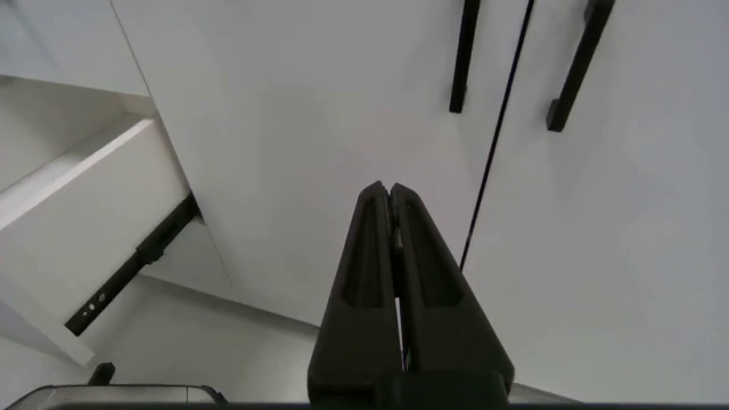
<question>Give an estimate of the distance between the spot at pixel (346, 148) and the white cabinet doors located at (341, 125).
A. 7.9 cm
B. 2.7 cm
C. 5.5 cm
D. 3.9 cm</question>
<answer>B</answer>
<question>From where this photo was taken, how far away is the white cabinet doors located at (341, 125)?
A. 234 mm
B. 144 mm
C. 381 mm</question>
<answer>C</answer>
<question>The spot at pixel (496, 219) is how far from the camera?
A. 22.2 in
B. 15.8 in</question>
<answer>B</answer>
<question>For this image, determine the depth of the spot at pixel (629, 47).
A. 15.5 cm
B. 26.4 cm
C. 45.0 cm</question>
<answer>B</answer>
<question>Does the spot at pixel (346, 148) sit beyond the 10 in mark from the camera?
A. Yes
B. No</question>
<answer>A</answer>
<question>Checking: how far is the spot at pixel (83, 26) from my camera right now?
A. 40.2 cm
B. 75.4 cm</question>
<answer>A</answer>
